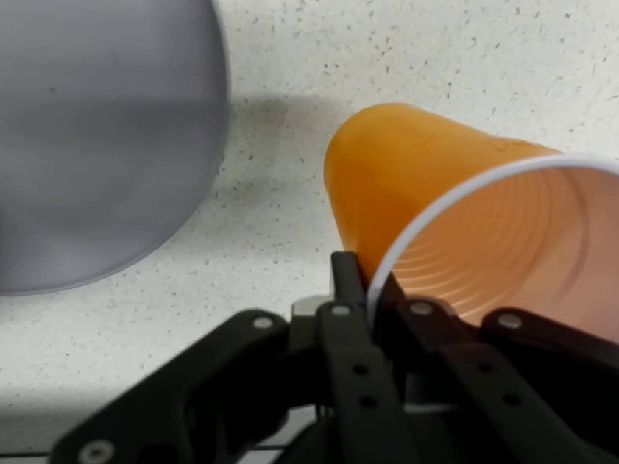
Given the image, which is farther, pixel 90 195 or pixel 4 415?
pixel 4 415

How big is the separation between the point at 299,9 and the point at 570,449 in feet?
0.77

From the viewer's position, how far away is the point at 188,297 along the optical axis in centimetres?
36.3

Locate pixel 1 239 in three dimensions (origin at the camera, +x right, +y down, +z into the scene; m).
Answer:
(-0.183, 0.004, 0.304)

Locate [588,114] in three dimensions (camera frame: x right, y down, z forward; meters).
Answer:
(0.161, -0.069, 0.330)

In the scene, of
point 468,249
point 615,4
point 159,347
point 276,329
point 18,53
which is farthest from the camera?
point 159,347

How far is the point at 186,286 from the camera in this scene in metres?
0.36

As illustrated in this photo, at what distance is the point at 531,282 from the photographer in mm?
202

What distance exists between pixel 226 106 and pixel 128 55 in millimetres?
54

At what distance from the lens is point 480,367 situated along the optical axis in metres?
0.10

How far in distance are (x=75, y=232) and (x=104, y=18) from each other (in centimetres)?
12.6

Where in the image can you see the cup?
(407, 170)

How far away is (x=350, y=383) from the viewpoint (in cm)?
9.4

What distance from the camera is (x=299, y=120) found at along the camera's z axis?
29.9 centimetres

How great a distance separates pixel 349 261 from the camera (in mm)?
158

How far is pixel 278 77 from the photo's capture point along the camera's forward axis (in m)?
0.28

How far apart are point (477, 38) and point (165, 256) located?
0.722 feet

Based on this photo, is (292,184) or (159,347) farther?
(159,347)
